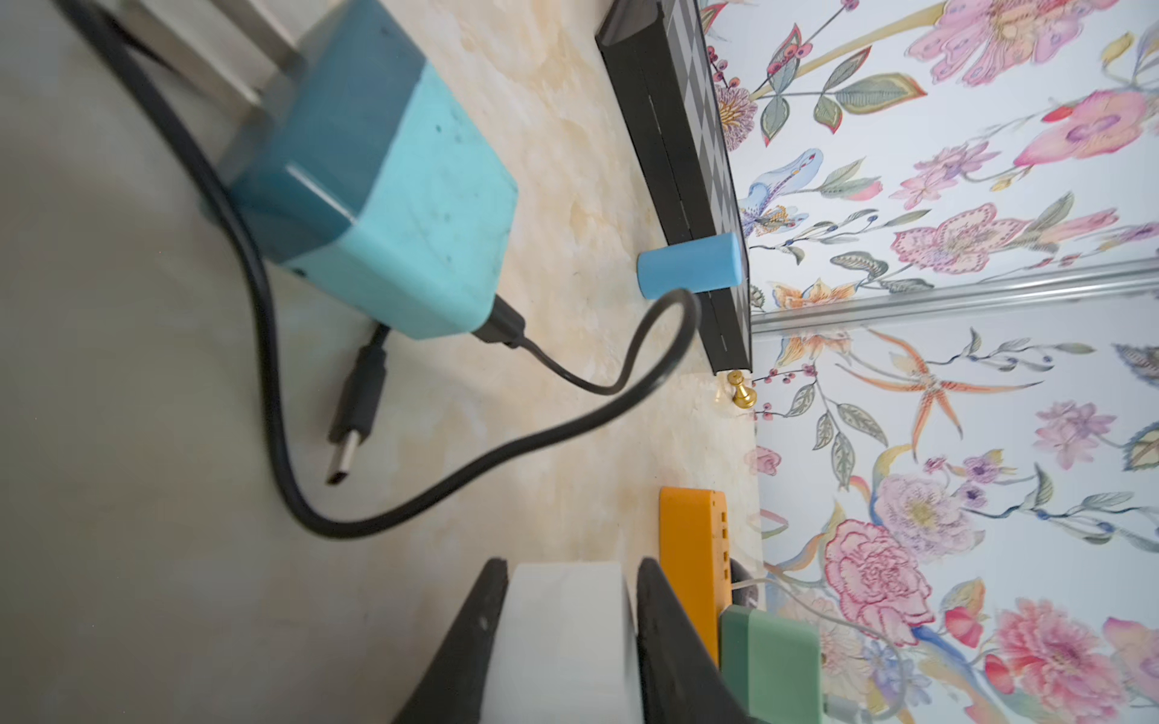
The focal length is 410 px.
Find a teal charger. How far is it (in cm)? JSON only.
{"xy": [372, 187], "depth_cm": 6.3}
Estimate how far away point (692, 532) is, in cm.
23.4
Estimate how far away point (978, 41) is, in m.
0.365
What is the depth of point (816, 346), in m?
0.791
